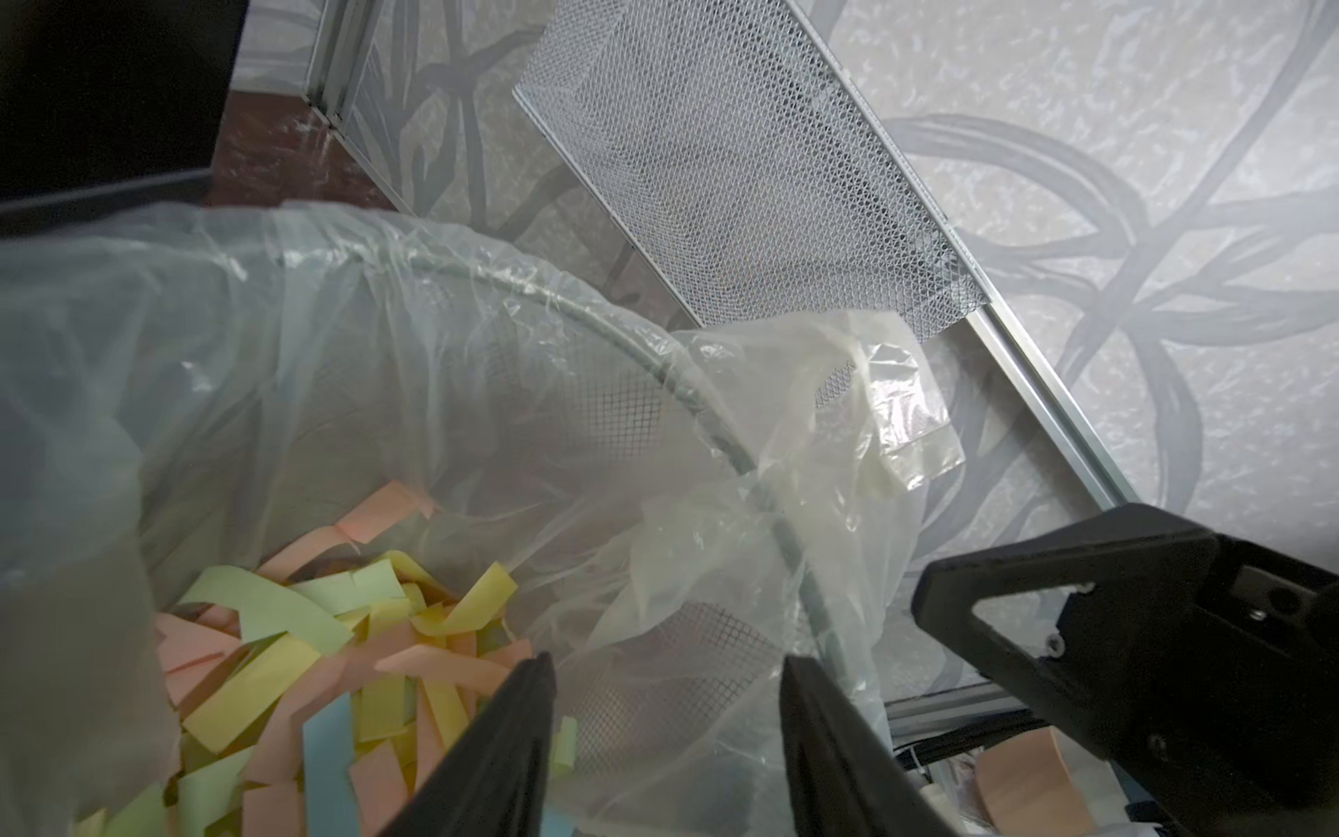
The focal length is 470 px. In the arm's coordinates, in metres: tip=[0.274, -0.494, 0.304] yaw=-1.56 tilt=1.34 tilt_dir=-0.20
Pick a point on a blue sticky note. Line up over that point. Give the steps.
Blue sticky note: pixel (328, 734)
Spot straight below the gripper: (357, 810)
Offset right in the image: about -0.023 m
Offset up in the image: about 0.024 m
Image right, in the arm's axes = (cos(yaw), sin(yaw)) = (cos(-1.56), sin(-1.56)) = (0.011, -1.000)
Image up, in the arm's axes = (-sin(yaw), cos(yaw)) = (1.000, 0.011)
Move = offset right * image right + offset up * image up = -0.023 * (0.011, -1.000) + 0.024 * (1.000, 0.011) = (0.024, 0.023) m
Goal = tip + move = (0.274, -0.494) + (0.024, 0.023) = (0.298, -0.471) m
Length of the move = sqrt(0.024^2 + 0.023^2) = 0.033 m
Lined up already (within 0.02 m)? 0.033 >= 0.02, so no
